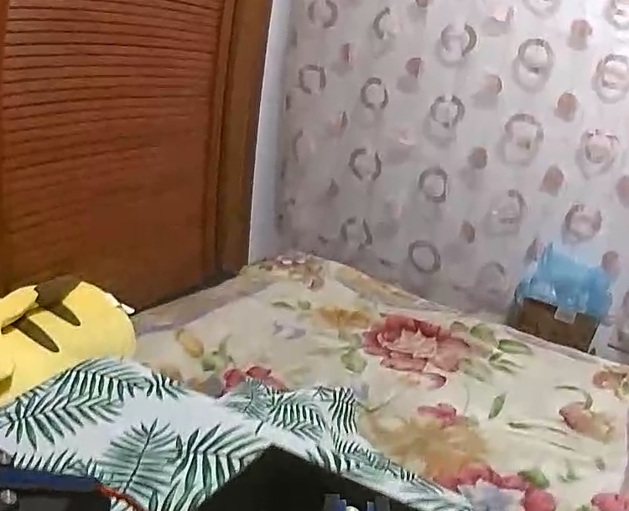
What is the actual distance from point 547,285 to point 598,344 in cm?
34.3

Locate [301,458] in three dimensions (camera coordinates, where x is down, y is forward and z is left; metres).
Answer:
(0.135, 0.328, 0.010)

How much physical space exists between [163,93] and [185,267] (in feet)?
1.668

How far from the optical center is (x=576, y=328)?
172.3cm

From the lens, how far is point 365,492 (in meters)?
0.302

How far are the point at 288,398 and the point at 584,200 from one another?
5.242ft

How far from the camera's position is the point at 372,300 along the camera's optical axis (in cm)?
148.1

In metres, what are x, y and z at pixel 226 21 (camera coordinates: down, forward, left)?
(-0.672, 1.343, 0.249)

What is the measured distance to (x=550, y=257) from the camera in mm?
1964

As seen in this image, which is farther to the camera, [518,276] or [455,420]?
[518,276]

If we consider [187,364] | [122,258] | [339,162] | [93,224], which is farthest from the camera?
[339,162]

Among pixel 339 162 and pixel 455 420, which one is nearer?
pixel 455 420

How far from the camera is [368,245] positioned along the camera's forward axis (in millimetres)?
2362

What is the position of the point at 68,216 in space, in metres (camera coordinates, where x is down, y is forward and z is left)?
(-0.112, 1.064, 0.543)

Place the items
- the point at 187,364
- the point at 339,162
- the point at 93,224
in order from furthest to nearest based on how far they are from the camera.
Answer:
the point at 339,162, the point at 93,224, the point at 187,364

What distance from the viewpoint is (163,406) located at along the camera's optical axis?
0.463m

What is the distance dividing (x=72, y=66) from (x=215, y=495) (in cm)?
99.4

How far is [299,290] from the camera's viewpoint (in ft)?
4.736

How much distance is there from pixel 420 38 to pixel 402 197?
715mm

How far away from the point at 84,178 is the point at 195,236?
455 millimetres

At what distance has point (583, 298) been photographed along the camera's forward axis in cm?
183.1

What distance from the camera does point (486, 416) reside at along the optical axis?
0.983 metres
